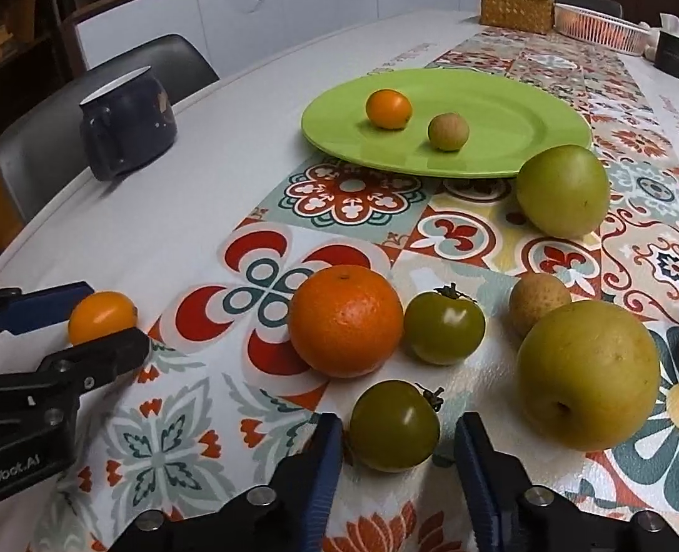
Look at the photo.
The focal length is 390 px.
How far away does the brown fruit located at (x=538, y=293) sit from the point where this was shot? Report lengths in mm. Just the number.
129

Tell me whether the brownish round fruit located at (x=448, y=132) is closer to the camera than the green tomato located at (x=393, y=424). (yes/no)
No.

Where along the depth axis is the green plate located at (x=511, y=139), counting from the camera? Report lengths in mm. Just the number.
251

